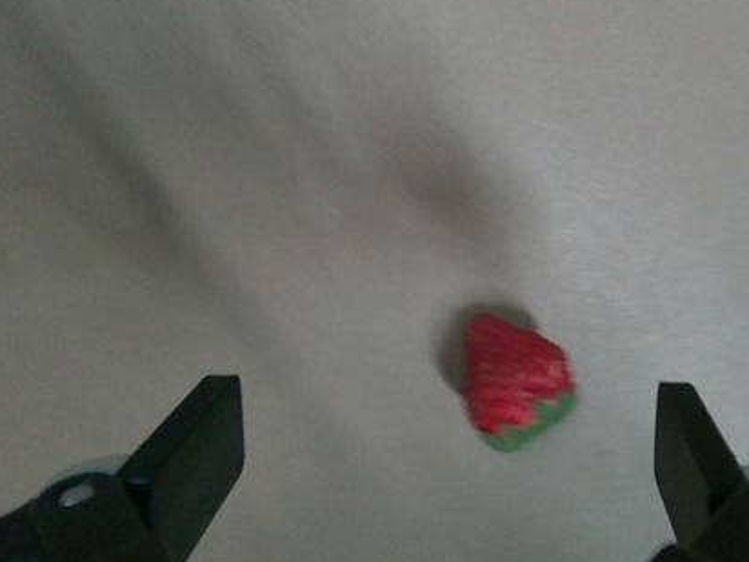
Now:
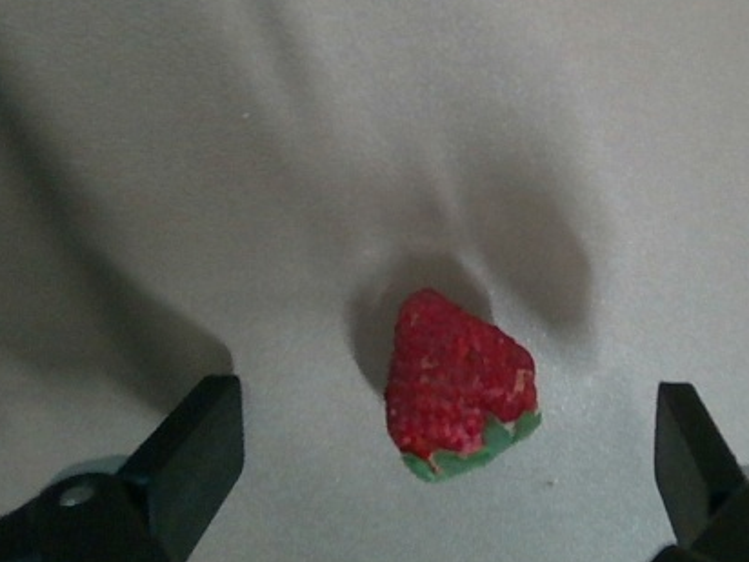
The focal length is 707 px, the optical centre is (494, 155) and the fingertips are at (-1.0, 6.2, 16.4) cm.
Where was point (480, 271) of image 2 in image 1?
[523, 296]
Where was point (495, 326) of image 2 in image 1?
[536, 333]
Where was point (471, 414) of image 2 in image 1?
[523, 397]
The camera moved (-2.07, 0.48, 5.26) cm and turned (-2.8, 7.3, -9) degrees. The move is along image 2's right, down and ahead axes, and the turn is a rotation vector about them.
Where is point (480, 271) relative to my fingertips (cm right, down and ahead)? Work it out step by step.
In image 1: (523, 296)
Lens distortion: small
With the camera's turn undone = (523, 296) rotated by (2.8, -7.3, 9) degrees = (414, 257)
Parallax in x = 414 - 480 = -66 px
Pixels from centre = 414 - 494 = -80 px
Depth = (focal length × move right - pixels from centre × move ahead) / parallax = (707 × (-2.07) - (-80) × 5.26) / (-66) = (-1463.49 - (-420.8)) / (-66) = -1042.69 / (-66) = 15.8 cm
Right of the camera = (x - centre x) × depth / focal length = (480 - 494) × 15.8 / 707 = -0.3 cm
Down from the camera = (y - centre y) × depth / focal length = (271 - 155) × 15.8 / 707 = 2.6 cm
From the fingertips = (right, down, depth) - fingertips = (-0.3, 2.6, 15.8) - (-1.0, 6.2, 16.4) = (0.7, -3.6, -0.6) cm
Between the fingers? no
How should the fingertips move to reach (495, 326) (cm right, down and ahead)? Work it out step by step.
In image 1: (536, 333)
Lens distortion: small
With the camera's turn undone = (536, 333) rotated by (2.8, -7.3, 9) degrees = (421, 295)
Parallax in x = 421 - 495 = -74 px
Pixels from centre = 421 - 494 = -73 px
Depth = (focal length × move right - pixels from centre × move ahead) / parallax = (707 × (-2.07) - (-73) × 5.26) / (-74) = (-1463.49 - (-383.98)) / (-74) = -1079.51 / (-74) = 14.6 cm
Right of the camera = (x - centre x) × depth / focal length = (495 - 494) × 14.6 / 707 = 0.0 cm
Down from the camera = (y - centre y) × depth / focal length = (326 - 155) × 14.6 / 707 = 3.5 cm
From the fingertips = (right, down, depth) - fingertips = (0.0, 3.5, 14.6) - (-1.0, 6.2, 16.4) = (1.0, -2.7, -1.8) cm
Between the fingers? no
